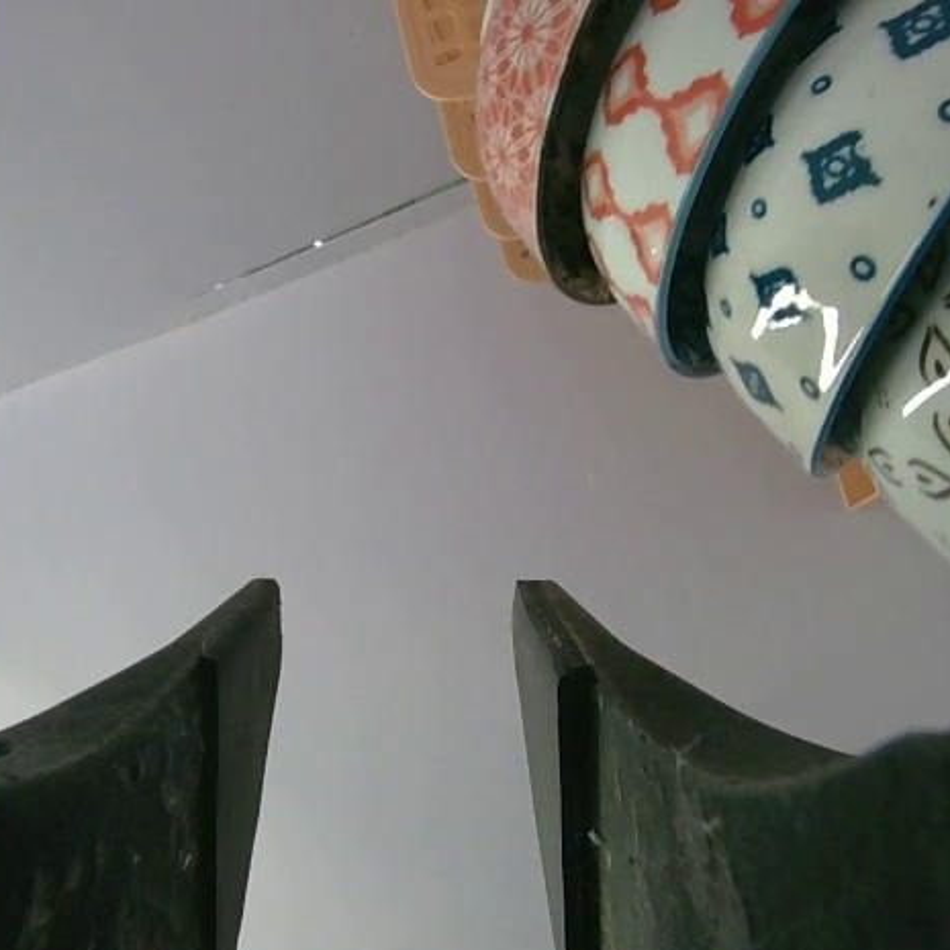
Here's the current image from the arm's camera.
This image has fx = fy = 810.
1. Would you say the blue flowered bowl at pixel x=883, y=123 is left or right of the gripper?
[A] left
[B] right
[B] right
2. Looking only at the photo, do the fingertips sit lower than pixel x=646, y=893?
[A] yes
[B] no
[B] no
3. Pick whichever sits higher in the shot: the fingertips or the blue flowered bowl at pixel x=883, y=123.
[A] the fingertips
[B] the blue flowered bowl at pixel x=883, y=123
[B] the blue flowered bowl at pixel x=883, y=123
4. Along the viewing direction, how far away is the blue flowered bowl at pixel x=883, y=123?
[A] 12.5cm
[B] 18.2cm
[A] 12.5cm
